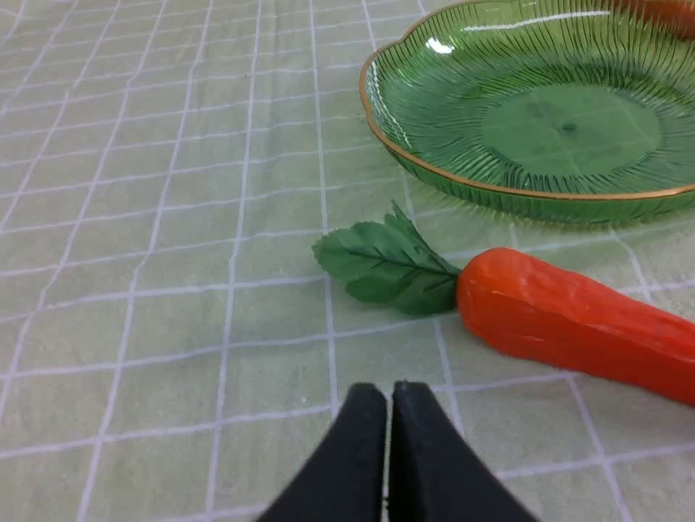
closer: the point at (106, 159) or the larger carrot seen at (617, 341): the larger carrot seen at (617, 341)
sensor-to-point at (572, 164) distance: 14.5 inches
distance camera to the point at (120, 64): 21.6 inches
the point at (462, 254) distance from viewpoint: 12.7 inches
depth of the point at (565, 452): 9.3 inches
distance between the larger carrot seen at (617, 341) and the point at (572, 164): 6.1 inches
depth excess of the point at (319, 97) over the point at (141, 220): 3.4 inches
